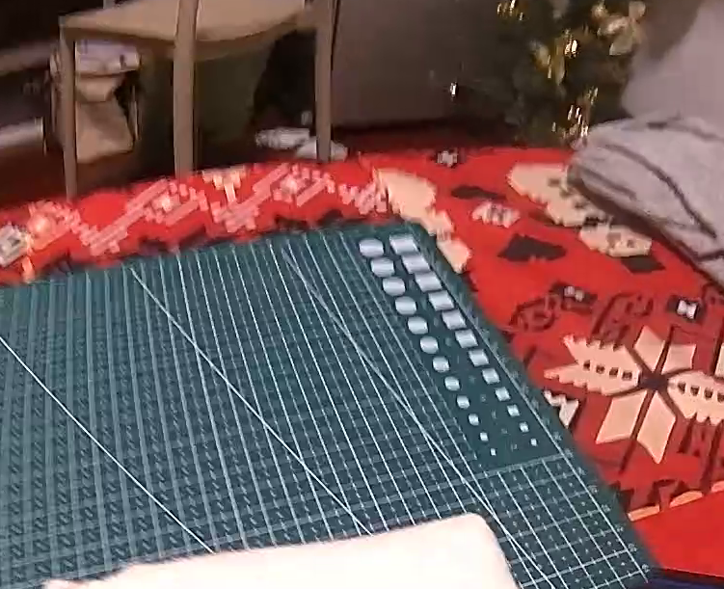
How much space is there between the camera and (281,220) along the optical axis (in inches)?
17.11

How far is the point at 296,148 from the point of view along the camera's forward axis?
1684 millimetres

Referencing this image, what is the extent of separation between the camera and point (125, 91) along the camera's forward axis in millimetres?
1660

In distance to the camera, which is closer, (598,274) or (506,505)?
(506,505)

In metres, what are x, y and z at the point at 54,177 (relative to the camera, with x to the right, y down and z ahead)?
(-0.741, -0.305, 1.599)

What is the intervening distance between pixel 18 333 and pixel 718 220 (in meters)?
0.41

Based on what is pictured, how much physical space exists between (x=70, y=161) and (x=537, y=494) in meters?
1.25

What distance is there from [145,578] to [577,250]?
330mm

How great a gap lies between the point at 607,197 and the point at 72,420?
14.77 inches

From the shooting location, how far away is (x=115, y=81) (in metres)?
1.60

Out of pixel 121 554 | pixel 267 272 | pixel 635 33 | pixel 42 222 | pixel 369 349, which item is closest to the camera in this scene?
pixel 121 554

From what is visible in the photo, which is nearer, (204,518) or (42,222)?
(204,518)

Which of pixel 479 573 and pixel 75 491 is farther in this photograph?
pixel 75 491

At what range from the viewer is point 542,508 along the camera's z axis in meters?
0.26

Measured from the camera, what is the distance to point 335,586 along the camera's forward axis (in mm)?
180

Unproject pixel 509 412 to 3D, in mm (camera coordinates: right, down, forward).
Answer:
(64, 51, 303)

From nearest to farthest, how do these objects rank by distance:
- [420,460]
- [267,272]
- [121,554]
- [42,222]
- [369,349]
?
1. [121,554]
2. [420,460]
3. [369,349]
4. [267,272]
5. [42,222]

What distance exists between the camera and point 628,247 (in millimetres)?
432

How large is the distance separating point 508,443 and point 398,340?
0.08 metres

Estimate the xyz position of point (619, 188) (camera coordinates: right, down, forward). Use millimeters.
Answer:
(166, -75, 451)

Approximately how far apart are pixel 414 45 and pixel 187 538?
1.63 meters

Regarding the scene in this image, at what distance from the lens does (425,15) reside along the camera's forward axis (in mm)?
1670

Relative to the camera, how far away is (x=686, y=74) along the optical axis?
141.2 cm
